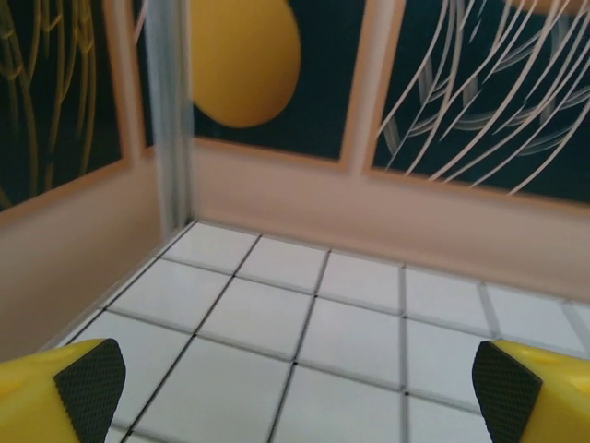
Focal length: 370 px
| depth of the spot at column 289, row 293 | 419 mm |
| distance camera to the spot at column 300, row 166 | 505 mm |
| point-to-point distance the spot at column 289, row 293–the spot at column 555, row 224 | 345 mm |
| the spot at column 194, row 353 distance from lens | 331 mm |
